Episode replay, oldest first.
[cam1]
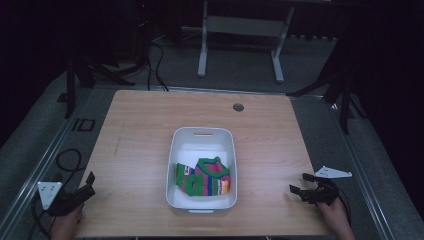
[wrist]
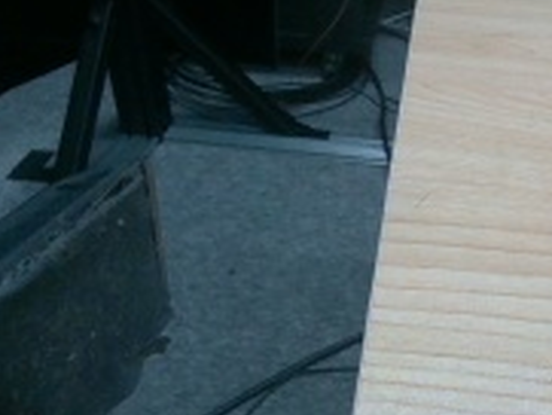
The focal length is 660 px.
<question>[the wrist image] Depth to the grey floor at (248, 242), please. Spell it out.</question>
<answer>one hundred twenty-three centimetres</answer>
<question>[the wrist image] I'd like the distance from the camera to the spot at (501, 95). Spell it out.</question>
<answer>twenty-eight centimetres</answer>
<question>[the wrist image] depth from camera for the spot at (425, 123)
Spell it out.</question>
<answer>twenty-seven centimetres</answer>
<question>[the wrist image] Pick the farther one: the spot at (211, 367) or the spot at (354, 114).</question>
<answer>the spot at (354, 114)</answer>
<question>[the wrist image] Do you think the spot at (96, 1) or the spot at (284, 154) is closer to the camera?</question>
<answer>the spot at (96, 1)</answer>
